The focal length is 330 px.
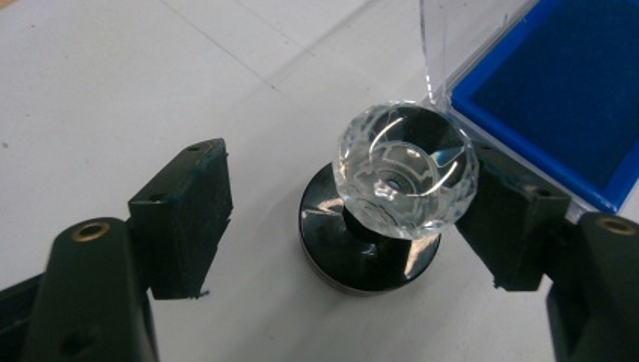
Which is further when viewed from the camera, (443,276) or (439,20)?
(439,20)

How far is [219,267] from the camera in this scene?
13.4 cm

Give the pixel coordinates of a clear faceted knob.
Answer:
(406, 169)

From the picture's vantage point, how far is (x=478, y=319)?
12.9 cm

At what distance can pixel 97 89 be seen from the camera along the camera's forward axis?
0.166 metres

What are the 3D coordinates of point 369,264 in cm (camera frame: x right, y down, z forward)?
(1.8, 3.0, 11.8)

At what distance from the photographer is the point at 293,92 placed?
0.169 m

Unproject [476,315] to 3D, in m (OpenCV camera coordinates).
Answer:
(0.062, 0.053, 0.129)

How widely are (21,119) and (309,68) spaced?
144 millimetres

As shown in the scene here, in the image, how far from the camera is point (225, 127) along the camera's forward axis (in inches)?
6.28

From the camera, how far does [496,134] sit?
145 millimetres

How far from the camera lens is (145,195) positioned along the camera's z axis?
7.4 centimetres

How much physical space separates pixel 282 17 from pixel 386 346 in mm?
177

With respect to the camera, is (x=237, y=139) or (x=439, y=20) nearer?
(x=237, y=139)

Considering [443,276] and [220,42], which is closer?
[443,276]

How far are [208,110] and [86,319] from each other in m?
0.128

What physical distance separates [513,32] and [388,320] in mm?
154

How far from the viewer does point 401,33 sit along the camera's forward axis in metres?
0.186
